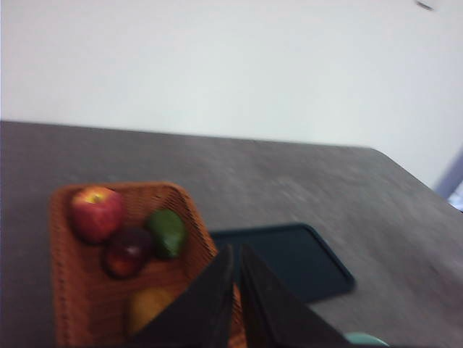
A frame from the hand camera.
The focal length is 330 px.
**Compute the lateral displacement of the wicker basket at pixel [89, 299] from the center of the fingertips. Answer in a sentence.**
The lateral shift required before the jaws line up with the wicker basket at pixel [89, 299] is 17.8 cm left.

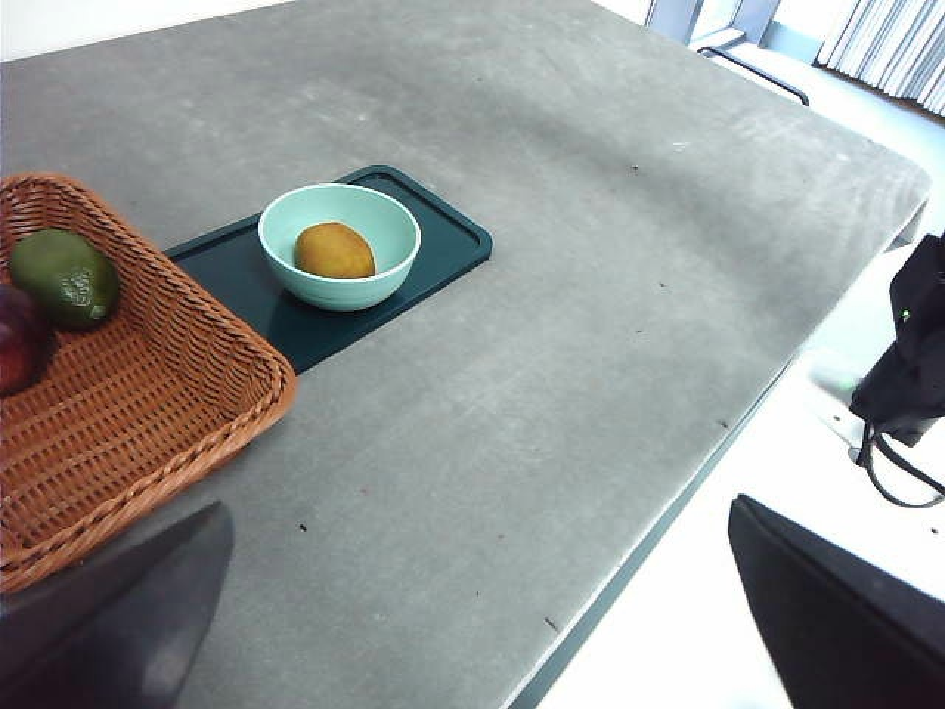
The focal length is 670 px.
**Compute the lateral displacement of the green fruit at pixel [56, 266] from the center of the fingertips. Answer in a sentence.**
The lateral shift required before the jaws line up with the green fruit at pixel [56, 266] is 27.6 cm left.

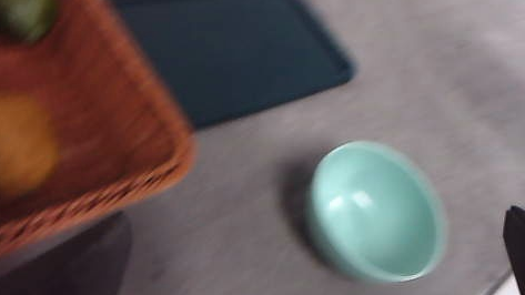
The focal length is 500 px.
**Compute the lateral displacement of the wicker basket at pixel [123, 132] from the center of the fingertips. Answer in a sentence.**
The lateral shift required before the jaws line up with the wicker basket at pixel [123, 132] is 14.8 cm left.

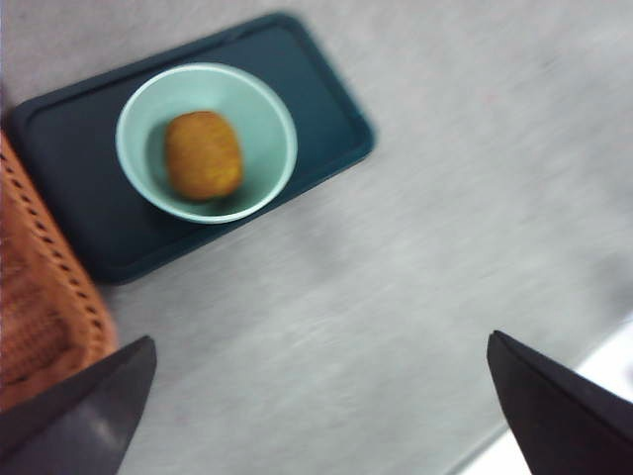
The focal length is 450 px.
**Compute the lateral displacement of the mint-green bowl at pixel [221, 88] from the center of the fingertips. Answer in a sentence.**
The lateral shift required before the jaws line up with the mint-green bowl at pixel [221, 88] is 8.2 cm left.

